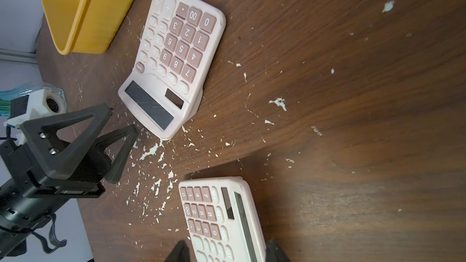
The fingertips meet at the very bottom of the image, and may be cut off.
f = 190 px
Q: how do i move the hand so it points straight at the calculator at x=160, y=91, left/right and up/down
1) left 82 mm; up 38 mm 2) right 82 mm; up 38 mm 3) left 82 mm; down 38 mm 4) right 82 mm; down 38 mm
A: 1
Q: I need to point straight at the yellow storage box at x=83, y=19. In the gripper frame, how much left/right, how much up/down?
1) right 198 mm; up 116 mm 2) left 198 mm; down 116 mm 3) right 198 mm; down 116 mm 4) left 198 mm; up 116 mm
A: 4
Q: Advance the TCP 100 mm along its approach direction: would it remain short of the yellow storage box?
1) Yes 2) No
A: 1
